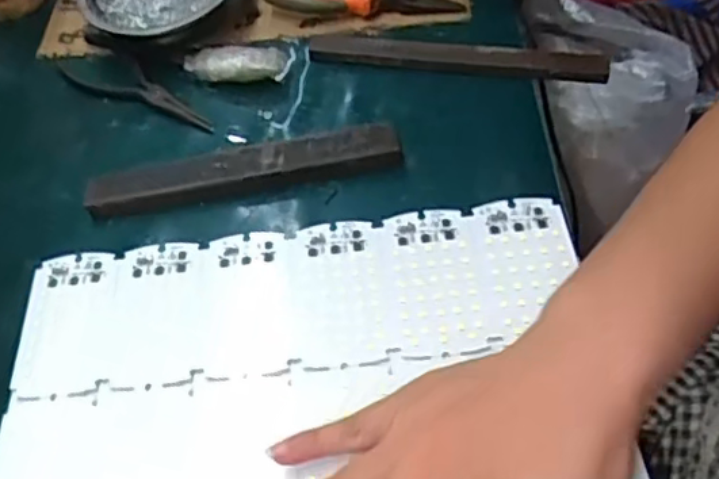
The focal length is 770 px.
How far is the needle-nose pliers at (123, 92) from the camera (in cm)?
59.4
